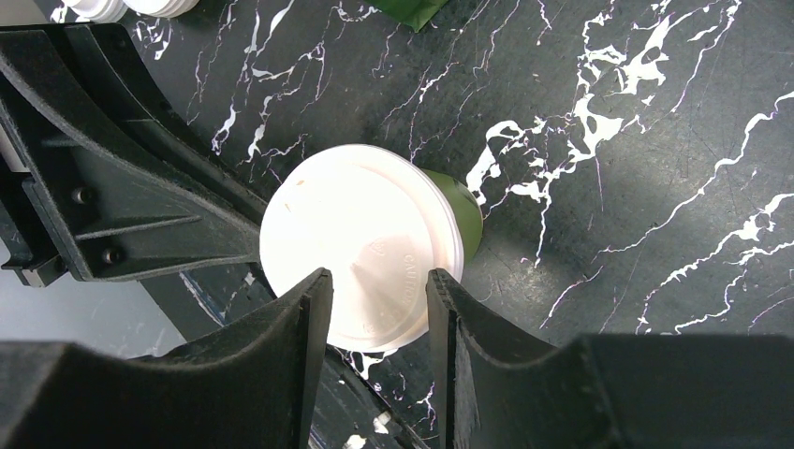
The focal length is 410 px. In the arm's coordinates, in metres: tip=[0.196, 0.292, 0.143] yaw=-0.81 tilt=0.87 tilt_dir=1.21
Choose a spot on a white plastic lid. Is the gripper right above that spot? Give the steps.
White plastic lid: pixel (360, 220)
Where the gripper would land: (384, 273)
Gap right in the picture ≈ -0.010 m
Gap up in the picture ≈ 0.020 m
Picture right, in the arm's axes = (cos(yaw), sin(yaw)) = (cos(-0.81), sin(-0.81)) = (0.689, -0.724)
Picture up, in the arm's axes = (-sin(yaw), cos(yaw)) = (0.724, 0.689)
Move = gap right × picture right + gap up × picture up = -0.010 × (0.689, -0.724) + 0.020 × (0.724, 0.689) = (0.008, 0.021) m
New position = tip + move = (0.196, 0.292) + (0.008, 0.021) = (0.204, 0.313) m
Length of the move = √(0.008² + 0.021²) = 0.022 m
Lined up (within 0.02 m)? 0.022 ≥ 0.02, so no
